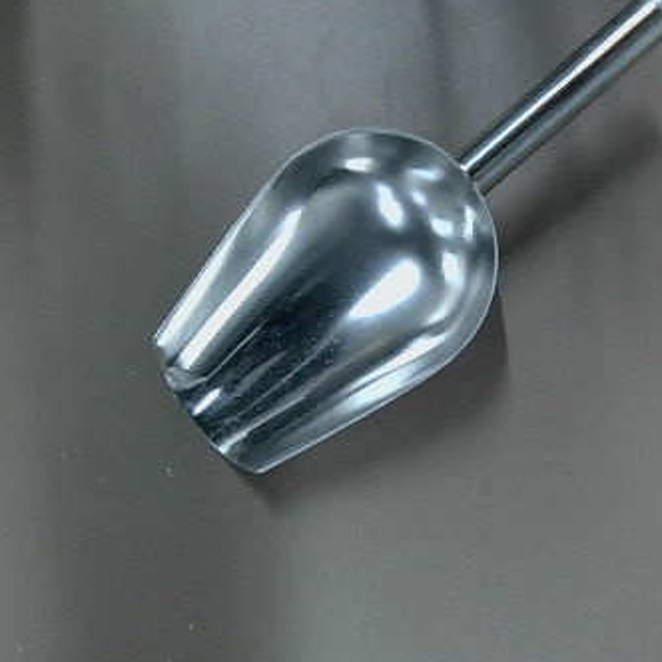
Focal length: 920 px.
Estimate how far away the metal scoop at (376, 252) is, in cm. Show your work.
True size ≈ 21.1 cm
Endpoints: (202, 427), (595, 34)
Size in pixels = √((595 − 202)² + (427 − 34)²) = 556 px
Distance from the camera = focal length × true size / size in pixels = 920 × 21.1 / 556 = 34.9 cm
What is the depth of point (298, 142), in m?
0.38
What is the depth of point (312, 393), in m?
0.36
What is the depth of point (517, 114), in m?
0.34
